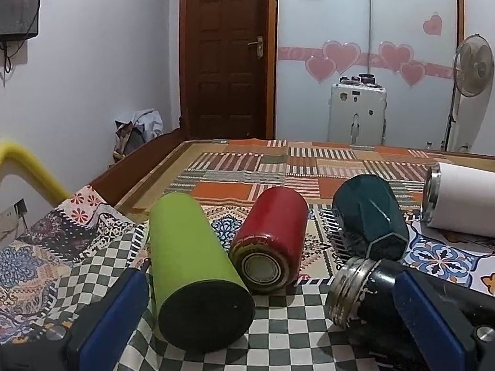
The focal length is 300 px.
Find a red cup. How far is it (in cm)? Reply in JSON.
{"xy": [269, 244], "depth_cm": 22.3}
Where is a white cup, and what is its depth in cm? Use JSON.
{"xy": [470, 206], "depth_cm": 28.6}
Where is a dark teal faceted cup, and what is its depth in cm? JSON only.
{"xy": [369, 223], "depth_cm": 26.0}
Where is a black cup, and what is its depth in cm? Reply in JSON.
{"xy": [362, 300], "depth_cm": 16.1}
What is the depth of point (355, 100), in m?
1.746
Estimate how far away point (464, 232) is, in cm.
31.0
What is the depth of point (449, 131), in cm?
193.7
